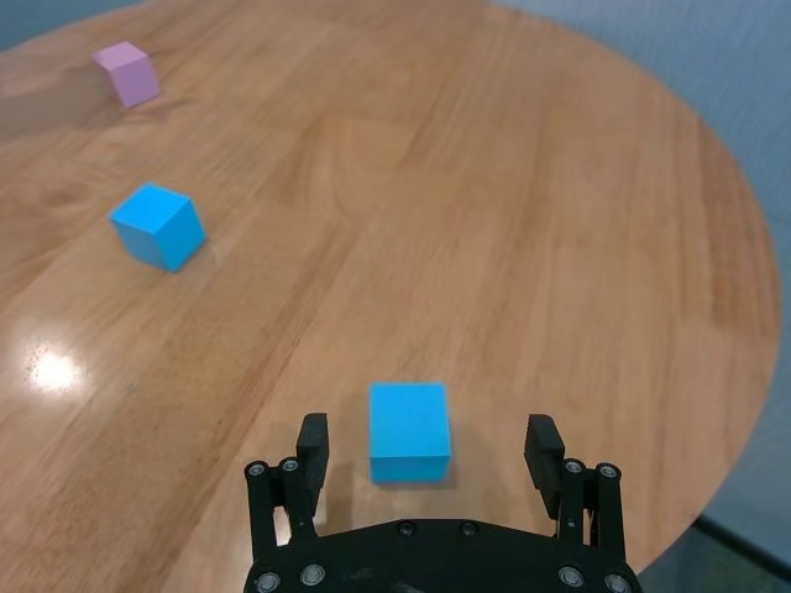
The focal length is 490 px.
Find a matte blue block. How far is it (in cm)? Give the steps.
Position in the image: (157, 225)
Edges: (131, 197), (189, 255)
Span in pixels = sqrt((189 - 131)^2 + (255 - 197)^2) = 82 px
Actual span ≈ 4.2 cm
Depth = focal length * actual span / span in pixels = 490 * 4.2 / 82 = 25.1 cm
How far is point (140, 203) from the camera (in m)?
0.256
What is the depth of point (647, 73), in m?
0.410
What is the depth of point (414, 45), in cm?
43.2
